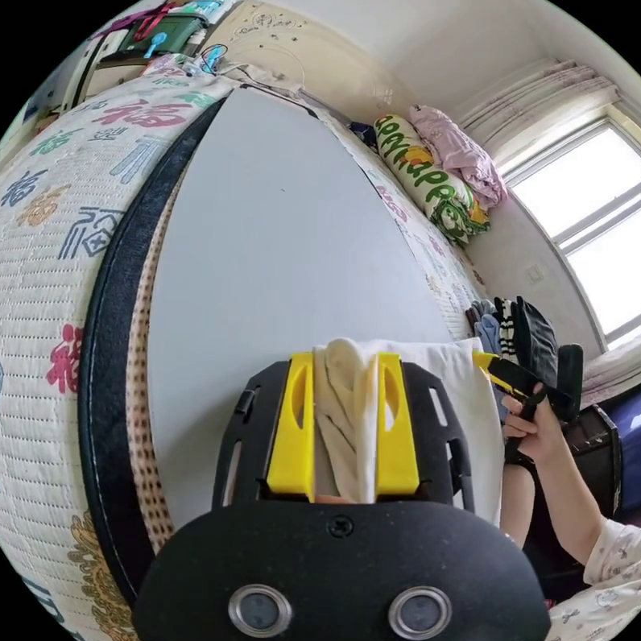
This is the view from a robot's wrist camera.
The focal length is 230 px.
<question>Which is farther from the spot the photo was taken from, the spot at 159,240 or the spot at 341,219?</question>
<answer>The spot at 341,219</answer>
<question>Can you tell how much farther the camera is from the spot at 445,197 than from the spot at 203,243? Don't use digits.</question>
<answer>Nine hundred twenty millimetres</answer>
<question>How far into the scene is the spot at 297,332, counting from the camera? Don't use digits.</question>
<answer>Two hundred thirty-one millimetres</answer>
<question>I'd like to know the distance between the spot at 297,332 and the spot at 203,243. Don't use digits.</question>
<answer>One hundred thirty-nine millimetres</answer>
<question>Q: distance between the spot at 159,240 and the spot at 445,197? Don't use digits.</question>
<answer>One thousand four hundred sixty-nine millimetres</answer>
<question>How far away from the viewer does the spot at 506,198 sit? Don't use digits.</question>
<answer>One thousand one hundred eighty-nine millimetres</answer>
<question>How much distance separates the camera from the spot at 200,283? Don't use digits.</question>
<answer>One hundred ninety-six millimetres</answer>
